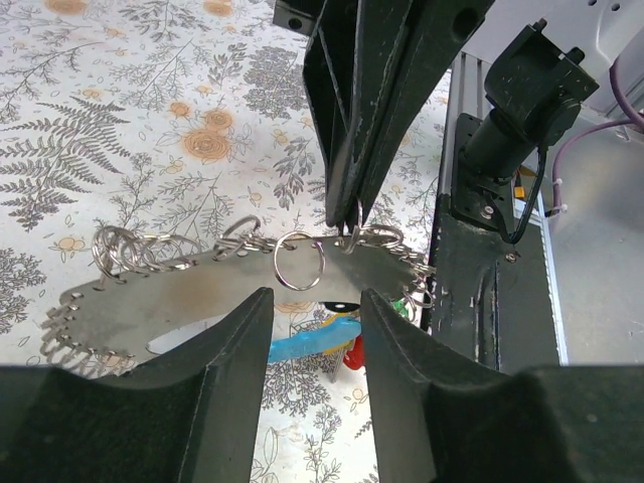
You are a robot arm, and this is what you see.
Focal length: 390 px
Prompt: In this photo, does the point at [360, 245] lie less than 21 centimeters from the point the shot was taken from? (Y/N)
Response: Y

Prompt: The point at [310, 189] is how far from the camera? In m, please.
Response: approx. 0.372 meters

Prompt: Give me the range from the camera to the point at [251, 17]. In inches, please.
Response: approx. 21.3 inches

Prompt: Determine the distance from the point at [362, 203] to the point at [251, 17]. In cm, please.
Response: approx. 51.2 centimeters

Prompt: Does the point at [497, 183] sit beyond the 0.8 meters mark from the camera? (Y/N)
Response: N

